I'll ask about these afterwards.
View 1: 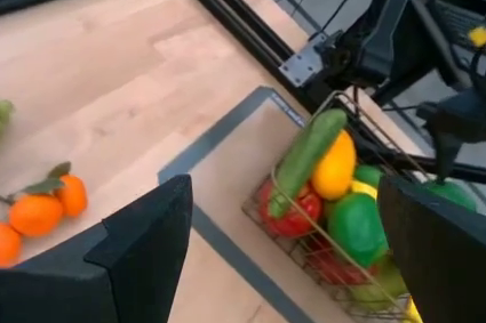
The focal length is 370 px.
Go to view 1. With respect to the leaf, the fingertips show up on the right side of the frame.
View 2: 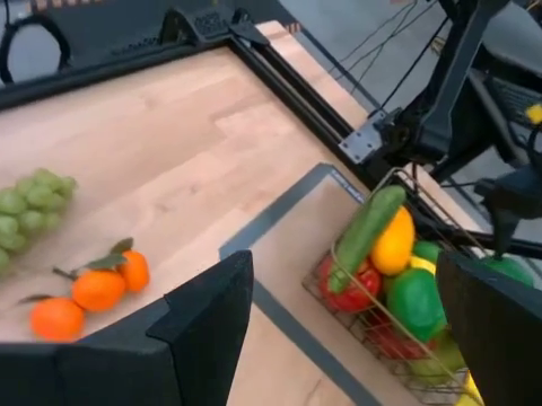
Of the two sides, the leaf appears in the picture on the left.
